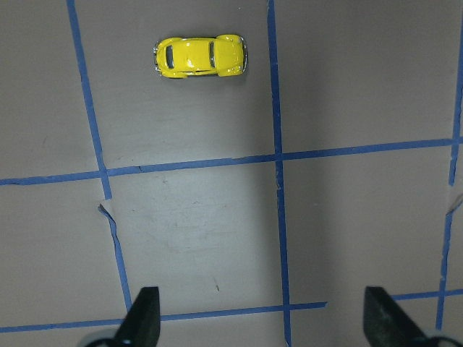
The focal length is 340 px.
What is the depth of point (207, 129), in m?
0.450
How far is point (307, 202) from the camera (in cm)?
47.9
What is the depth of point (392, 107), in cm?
44.5
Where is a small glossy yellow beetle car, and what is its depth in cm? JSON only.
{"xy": [181, 58], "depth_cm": 39.4}
